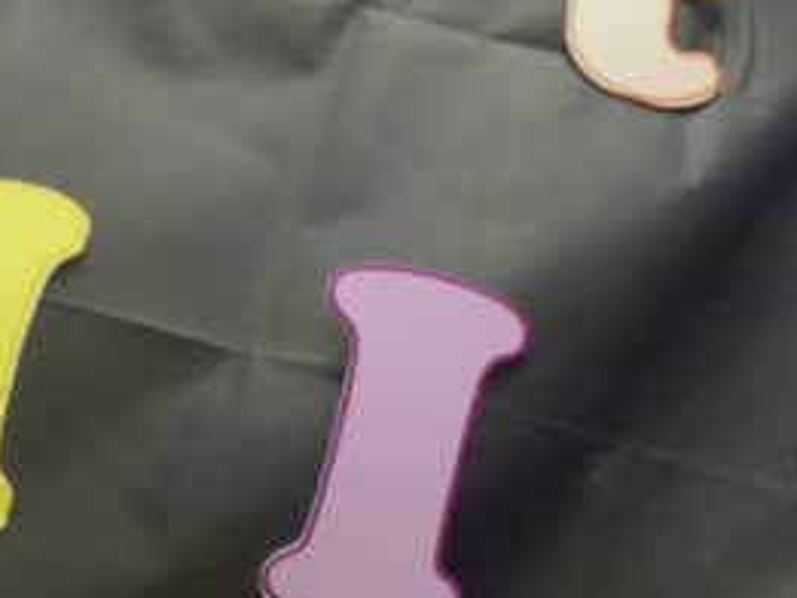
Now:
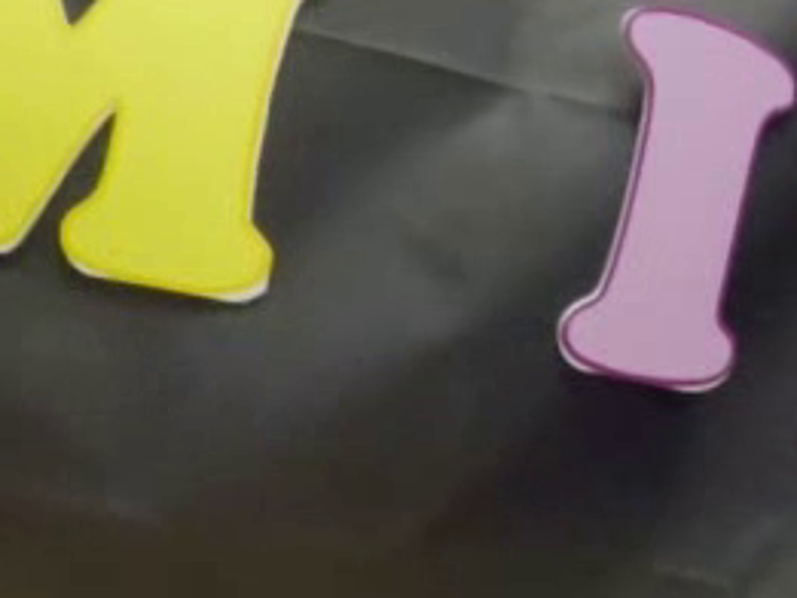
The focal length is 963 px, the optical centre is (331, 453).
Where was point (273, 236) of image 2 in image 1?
[14, 479]
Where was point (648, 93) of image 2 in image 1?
[354, 353]
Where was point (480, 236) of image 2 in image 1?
[192, 487]
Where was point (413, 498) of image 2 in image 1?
out of view
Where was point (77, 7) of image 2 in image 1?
out of view
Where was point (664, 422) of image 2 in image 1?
out of view
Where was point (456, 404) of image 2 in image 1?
out of view
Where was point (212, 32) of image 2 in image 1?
out of view
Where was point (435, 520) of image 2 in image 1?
out of view
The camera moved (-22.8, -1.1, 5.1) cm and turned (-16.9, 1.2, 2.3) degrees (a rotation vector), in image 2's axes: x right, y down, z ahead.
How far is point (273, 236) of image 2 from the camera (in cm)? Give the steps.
In image 1: (14, 479)
Lens distortion: too large to triangulate
Estimated depth ≈ 66.3 cm
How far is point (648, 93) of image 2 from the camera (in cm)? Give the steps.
In image 1: (354, 353)
Lens distortion: too large to triangulate
Estimated depth ≈ 64.8 cm
